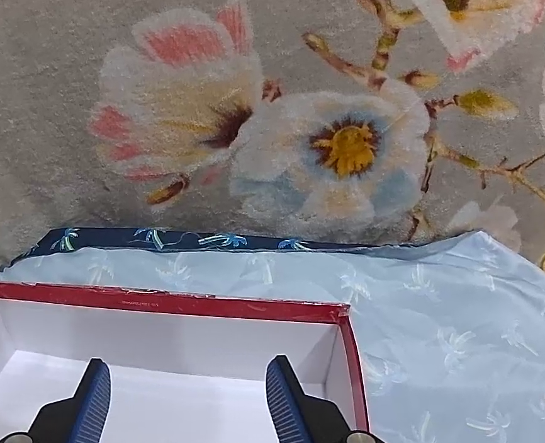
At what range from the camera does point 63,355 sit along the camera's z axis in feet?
1.06

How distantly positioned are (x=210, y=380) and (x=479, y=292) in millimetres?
311

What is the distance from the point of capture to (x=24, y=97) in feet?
1.08

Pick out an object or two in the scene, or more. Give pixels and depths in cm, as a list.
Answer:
- box (167,299): 29.0 cm
- light blue sheet (501,353): 34.2 cm

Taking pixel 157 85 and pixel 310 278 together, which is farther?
pixel 310 278

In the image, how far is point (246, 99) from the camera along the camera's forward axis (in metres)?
0.36

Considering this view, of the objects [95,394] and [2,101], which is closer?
[95,394]

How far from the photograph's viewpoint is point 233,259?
1.329 ft

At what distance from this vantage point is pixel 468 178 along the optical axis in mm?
414

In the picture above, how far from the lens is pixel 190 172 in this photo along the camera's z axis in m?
0.41

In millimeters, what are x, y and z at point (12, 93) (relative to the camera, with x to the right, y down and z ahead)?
(-257, -144, 325)

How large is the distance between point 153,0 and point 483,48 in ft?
1.02

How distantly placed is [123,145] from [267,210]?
0.564ft

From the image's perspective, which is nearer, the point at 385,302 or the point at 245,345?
the point at 245,345

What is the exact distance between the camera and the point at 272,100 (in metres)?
0.36

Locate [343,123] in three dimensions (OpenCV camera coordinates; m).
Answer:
(0.072, -0.096, 0.375)

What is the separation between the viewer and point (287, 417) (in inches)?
3.65

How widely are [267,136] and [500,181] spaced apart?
0.925 feet
